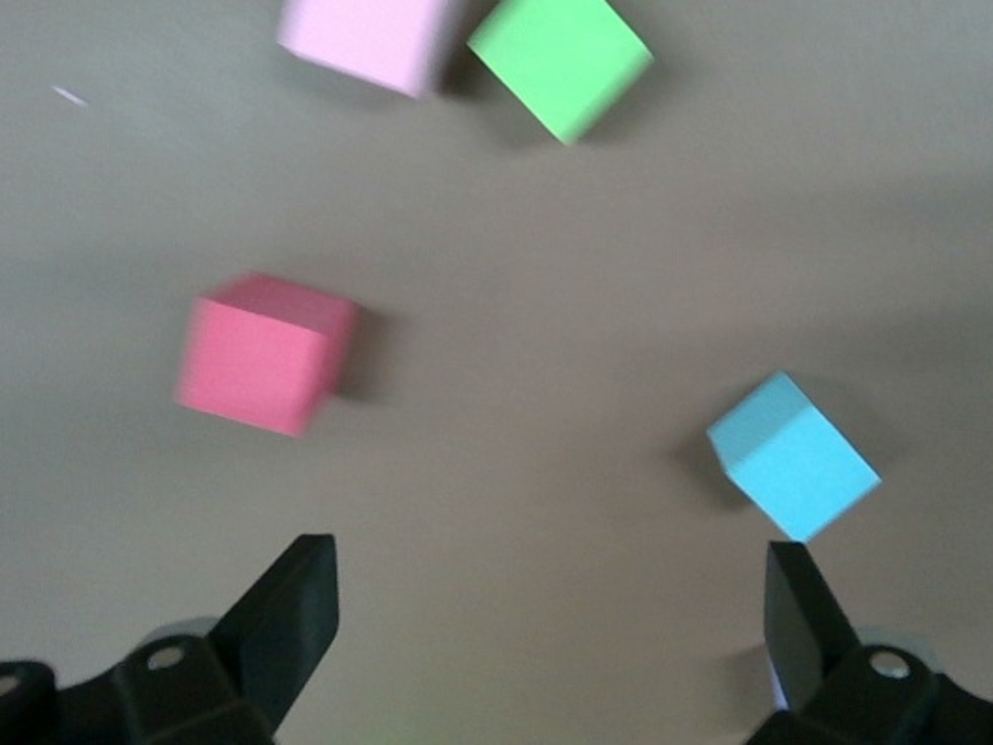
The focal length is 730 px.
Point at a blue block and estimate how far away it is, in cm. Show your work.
Location: (787, 458)
Edge pixels: (739, 405), (838, 514)
Size in the image = √((838 - 739)² + (514 - 405)²) = 147 px
True size ≈ 8.0 cm
Distance = focal length × true size / size in the image = 730 × 8.0 / 147 = 39.7 cm
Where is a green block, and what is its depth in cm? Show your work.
Location: (551, 40)
Edge pixels: (514, 92), (604, 1)
Size in the image = √((604 - 514)² + (92 - 1)²) = 128 px
True size ≈ 5.8 cm
Distance = focal length × true size / size in the image = 730 × 5.8 / 128 = 33.1 cm
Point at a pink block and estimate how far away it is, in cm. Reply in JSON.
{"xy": [373, 10], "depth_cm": 32.6}
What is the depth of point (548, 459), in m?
0.449
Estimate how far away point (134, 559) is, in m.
0.454
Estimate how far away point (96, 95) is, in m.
0.388
